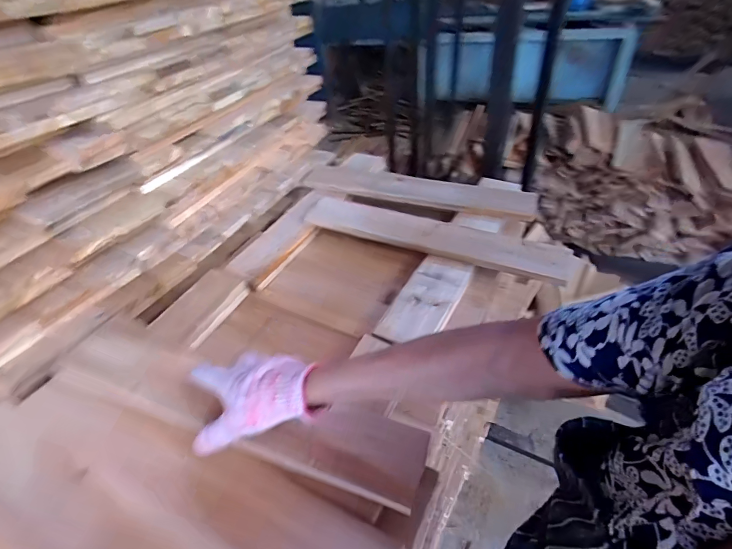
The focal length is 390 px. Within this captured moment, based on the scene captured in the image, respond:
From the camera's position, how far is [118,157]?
594mm

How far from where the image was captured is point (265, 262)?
0.699 m

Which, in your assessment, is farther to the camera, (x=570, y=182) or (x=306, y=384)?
(x=570, y=182)

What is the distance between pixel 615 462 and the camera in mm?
270

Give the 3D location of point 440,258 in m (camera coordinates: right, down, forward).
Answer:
(0.129, -0.027, 0.675)

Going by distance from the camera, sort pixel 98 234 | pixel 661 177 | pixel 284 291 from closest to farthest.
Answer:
pixel 98 234 < pixel 284 291 < pixel 661 177

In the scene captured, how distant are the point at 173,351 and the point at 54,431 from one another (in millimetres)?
149

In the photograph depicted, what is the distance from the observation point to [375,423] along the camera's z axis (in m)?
0.429

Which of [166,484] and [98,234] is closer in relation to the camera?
[166,484]

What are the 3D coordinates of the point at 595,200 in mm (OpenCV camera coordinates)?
(1001, -325, 1706)

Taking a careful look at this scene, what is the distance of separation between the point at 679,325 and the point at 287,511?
1.195ft

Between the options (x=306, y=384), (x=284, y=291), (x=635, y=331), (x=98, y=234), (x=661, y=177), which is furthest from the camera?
(x=661, y=177)

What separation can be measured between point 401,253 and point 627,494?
53.0 cm

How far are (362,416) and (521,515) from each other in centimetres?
109.8

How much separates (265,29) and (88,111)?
40.1 cm

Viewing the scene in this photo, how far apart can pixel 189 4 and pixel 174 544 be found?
734mm

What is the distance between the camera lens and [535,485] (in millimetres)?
1270

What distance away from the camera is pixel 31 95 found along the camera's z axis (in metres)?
0.465

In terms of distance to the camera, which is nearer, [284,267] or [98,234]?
[98,234]

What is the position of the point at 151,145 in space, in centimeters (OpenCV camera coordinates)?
(-34.4, -20.7, 62.7)

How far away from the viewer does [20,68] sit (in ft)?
1.474

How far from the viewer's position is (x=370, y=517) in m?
0.376

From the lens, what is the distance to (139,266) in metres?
0.634
